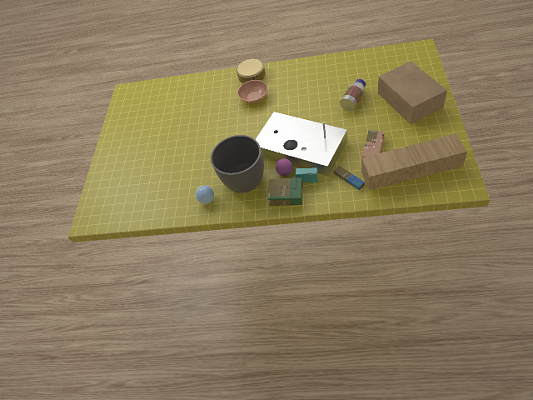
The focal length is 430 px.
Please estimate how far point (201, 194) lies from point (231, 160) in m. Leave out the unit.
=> 0.131
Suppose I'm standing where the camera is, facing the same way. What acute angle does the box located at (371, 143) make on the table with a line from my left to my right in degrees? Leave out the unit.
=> 72
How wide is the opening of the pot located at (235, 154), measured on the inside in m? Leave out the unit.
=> 0.115
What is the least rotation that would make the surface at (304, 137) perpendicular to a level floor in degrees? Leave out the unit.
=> 90
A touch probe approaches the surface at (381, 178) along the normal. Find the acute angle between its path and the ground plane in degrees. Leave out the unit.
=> 1
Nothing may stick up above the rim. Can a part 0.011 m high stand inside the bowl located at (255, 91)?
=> yes
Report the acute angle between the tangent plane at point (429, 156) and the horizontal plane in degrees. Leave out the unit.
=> 1
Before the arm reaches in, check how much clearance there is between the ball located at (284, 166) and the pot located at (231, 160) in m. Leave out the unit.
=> 0.029
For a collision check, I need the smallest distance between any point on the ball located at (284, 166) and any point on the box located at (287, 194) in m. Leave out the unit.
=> 0.019
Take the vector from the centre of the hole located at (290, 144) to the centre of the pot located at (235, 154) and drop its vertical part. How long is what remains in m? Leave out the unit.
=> 0.139
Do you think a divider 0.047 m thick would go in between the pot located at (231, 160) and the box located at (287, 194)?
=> no
